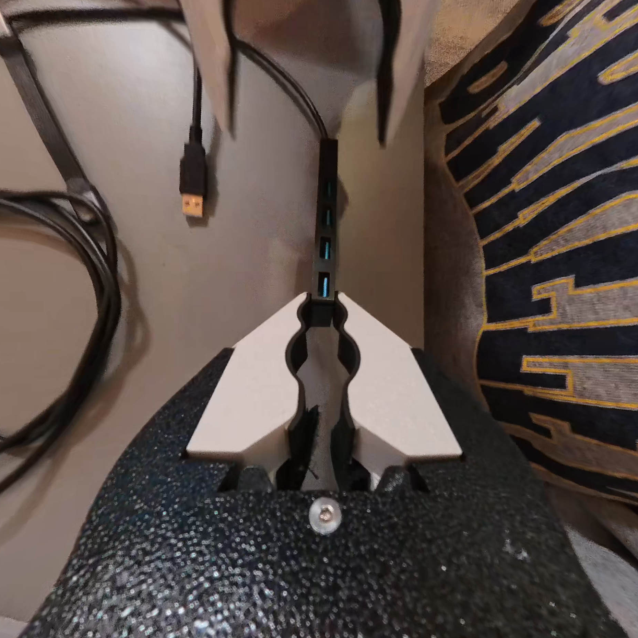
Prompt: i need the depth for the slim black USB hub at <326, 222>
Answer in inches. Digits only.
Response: 5.6

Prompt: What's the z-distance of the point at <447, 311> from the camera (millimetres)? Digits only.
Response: 210

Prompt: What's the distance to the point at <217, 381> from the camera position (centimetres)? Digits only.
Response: 8.1

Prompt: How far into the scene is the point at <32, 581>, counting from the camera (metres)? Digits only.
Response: 0.155

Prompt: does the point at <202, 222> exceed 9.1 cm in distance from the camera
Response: yes

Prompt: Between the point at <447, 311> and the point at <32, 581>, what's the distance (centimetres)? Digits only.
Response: 30.6

